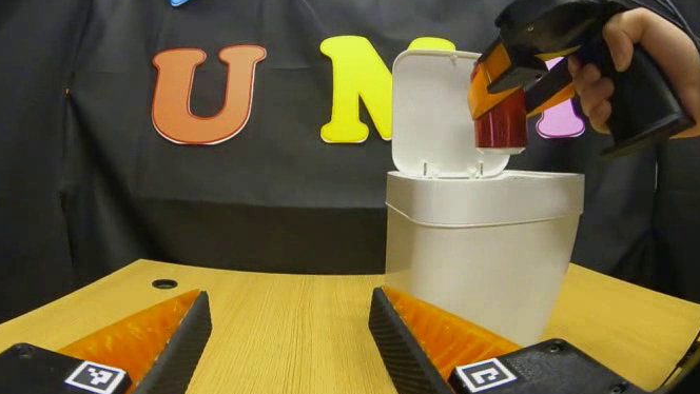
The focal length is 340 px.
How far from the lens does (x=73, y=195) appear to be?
0.632 m

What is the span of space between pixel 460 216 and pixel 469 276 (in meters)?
0.064

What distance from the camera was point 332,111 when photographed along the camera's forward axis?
2.417 ft

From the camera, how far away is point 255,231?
721 mm

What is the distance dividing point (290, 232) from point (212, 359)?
40.7 cm

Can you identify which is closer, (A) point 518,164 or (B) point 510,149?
(B) point 510,149

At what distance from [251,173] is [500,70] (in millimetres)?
597

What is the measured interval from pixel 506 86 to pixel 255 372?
0.419 m

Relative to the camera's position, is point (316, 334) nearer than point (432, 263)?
No

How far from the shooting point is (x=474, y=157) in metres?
0.446

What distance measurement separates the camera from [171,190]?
0.688 meters

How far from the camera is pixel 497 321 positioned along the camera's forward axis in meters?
0.291

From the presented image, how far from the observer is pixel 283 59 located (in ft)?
2.390

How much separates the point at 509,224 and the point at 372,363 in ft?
0.844

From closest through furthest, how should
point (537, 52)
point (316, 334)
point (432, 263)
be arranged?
point (537, 52)
point (432, 263)
point (316, 334)

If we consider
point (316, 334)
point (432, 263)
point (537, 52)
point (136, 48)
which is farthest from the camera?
point (136, 48)

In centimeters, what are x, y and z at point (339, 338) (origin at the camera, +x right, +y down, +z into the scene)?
(-0.6, 22.8, 43.9)

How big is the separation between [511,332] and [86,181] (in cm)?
91.7

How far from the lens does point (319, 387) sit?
1.055 ft

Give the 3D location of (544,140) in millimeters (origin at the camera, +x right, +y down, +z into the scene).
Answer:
(507, -143, 753)

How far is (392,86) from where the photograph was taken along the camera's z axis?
418 mm

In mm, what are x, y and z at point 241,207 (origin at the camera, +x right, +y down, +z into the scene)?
(-234, 28, 710)

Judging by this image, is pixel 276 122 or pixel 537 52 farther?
pixel 276 122
